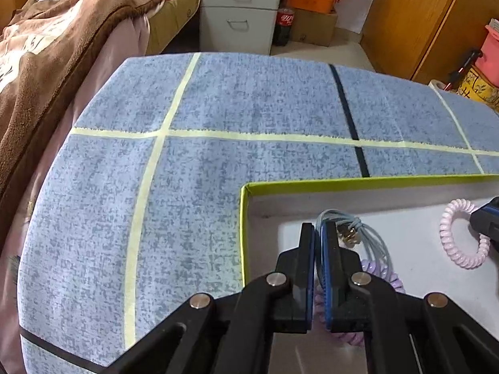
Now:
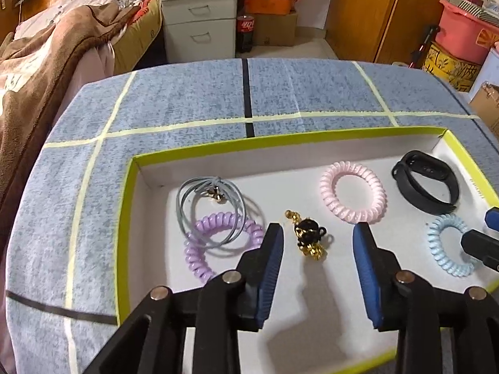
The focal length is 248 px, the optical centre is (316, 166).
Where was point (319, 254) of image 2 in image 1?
hidden
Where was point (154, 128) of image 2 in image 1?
[239, 134]
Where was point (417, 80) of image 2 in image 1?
[484, 116]
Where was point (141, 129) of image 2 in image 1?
[222, 133]
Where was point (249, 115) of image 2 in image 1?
[356, 136]
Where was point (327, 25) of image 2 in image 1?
[364, 31]
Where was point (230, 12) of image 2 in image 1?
[272, 3]
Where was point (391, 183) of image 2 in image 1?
hidden
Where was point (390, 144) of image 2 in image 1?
[486, 188]
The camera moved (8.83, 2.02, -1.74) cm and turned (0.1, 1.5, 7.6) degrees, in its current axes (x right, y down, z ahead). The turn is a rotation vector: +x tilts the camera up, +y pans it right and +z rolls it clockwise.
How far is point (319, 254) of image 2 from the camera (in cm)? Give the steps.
Same point in image 1: hidden, so can't triangulate
Depth ≈ 14.9 cm
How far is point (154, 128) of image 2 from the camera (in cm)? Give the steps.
Same point in image 1: (239, 134)
Lens distortion: too large to triangulate
Depth ≈ 19.4 cm
